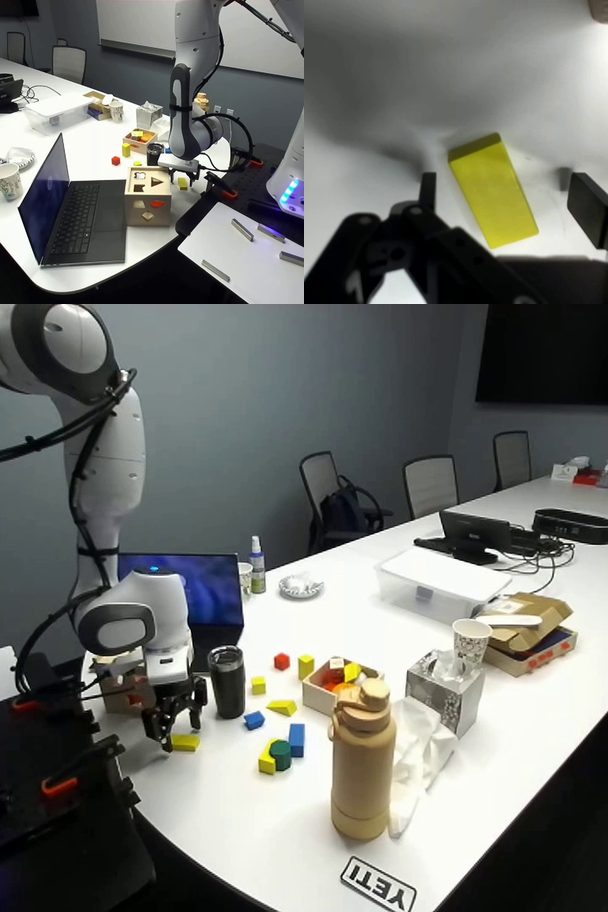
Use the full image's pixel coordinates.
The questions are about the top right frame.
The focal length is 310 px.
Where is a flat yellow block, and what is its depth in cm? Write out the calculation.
Pixel: (493, 196)
Edges: (471, 141), (513, 242)
Size in the image = √((513 - 471)² + (242 - 141)²) = 109 px
Real size ≈ 6.0 cm
Distance from the camera = focal length × real size / size in the image = 310 × 6.0 / 109 = 17.1 cm
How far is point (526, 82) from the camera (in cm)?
15.0
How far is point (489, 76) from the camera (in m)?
0.149
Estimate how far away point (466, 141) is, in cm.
16.3
